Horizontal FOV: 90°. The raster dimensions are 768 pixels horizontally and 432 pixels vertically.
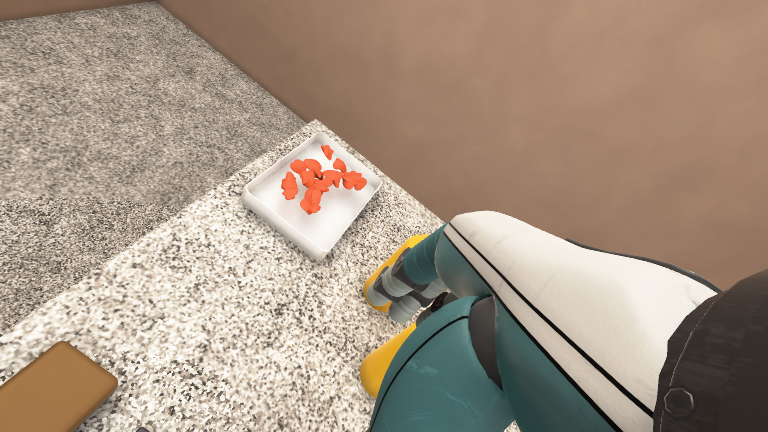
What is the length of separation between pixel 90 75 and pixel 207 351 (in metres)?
1.671

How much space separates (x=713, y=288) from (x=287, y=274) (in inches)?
31.25

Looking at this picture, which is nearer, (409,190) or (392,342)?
(392,342)

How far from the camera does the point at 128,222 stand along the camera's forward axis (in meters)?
1.407

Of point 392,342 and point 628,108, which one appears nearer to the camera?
point 392,342

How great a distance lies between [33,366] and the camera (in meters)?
0.492

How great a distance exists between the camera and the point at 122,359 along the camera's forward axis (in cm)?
57.8

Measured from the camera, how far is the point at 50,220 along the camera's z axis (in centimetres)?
127.8

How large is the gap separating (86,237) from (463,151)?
164.2cm

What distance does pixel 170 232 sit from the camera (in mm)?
731

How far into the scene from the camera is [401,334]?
26.79 inches

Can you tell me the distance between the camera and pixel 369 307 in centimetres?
87.0

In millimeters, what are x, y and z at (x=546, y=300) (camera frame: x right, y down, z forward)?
(30, 16, 71)

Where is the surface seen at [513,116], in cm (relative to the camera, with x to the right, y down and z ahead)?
(61.3, -47.1, 182.6)

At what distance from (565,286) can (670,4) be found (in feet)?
6.076

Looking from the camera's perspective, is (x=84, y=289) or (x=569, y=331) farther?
(x=84, y=289)

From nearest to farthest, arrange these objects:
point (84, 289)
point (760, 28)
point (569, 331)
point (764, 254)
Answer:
point (569, 331) → point (84, 289) → point (760, 28) → point (764, 254)

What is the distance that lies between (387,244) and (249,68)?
1715 mm

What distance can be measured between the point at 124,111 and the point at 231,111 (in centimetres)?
48.4

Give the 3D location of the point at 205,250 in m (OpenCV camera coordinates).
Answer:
(-0.345, 0.067, 0.746)

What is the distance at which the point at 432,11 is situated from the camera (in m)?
1.712

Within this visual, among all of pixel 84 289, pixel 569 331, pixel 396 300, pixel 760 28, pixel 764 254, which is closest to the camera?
pixel 569 331

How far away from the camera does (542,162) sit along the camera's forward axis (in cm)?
189.3
